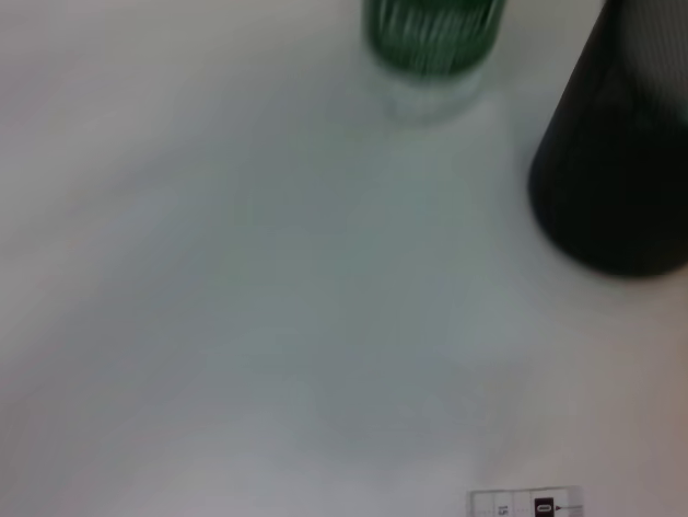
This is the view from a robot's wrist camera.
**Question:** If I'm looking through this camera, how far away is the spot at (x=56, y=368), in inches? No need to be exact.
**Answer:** 11 inches

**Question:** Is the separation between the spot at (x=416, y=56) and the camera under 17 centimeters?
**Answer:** Nope

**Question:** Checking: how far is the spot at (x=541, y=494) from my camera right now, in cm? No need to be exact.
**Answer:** 25 centimeters

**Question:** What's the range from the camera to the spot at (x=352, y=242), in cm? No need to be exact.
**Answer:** 29 centimeters

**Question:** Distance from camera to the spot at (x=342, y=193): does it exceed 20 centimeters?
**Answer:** Yep

